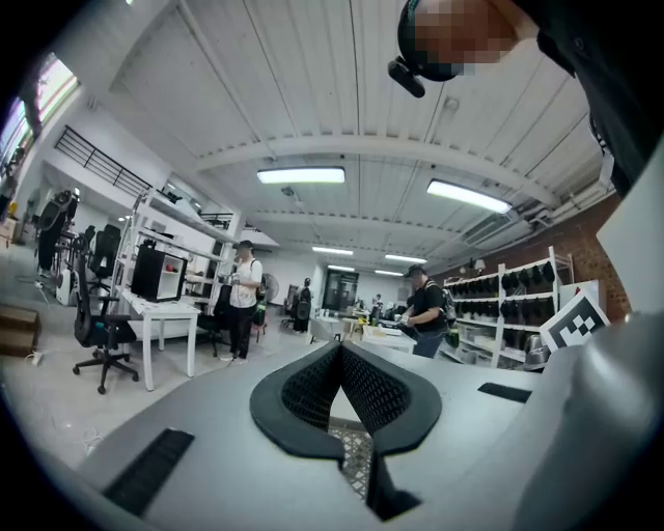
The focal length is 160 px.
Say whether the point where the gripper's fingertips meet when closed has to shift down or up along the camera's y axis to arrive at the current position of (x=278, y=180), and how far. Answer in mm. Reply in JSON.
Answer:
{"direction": "up", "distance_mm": 1154}

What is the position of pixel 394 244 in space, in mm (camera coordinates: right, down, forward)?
(1669, -568, 4253)

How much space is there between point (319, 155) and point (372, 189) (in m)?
0.98

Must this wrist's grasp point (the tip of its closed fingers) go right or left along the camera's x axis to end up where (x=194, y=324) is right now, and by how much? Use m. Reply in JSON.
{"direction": "left", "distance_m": 1.417}

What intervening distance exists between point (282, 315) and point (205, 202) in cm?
714.0

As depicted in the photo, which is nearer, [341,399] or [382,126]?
[382,126]

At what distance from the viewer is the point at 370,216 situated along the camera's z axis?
123.31 inches

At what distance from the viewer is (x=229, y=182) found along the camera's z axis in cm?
246.7

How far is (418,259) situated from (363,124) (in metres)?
3.84

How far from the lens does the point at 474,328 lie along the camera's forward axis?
7.569 feet

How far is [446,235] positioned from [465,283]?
1.13m

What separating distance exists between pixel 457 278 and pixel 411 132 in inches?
134.15

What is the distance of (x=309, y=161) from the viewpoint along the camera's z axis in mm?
1925

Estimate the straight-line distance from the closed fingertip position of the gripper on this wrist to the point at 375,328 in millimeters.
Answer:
2162

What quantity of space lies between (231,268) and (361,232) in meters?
3.19

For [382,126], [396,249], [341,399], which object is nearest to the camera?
[382,126]

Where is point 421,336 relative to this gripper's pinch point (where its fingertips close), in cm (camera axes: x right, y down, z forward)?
(101.2, 80.6, 151.9)

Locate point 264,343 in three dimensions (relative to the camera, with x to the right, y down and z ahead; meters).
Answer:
(-1.350, 1.504, 2.623)

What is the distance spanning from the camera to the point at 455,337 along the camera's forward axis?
5.179ft

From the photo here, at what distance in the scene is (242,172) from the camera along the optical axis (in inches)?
87.45

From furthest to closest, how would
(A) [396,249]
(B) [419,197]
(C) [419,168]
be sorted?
(A) [396,249] → (B) [419,197] → (C) [419,168]

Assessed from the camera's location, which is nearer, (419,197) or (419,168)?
(419,168)

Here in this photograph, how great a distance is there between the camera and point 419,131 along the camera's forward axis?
1.21 metres

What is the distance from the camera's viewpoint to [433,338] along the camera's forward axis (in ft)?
5.16

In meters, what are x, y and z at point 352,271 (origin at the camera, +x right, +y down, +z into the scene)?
(0.554, 0.232, 5.205)

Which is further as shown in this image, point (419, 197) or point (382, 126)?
point (419, 197)

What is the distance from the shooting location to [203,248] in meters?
4.42
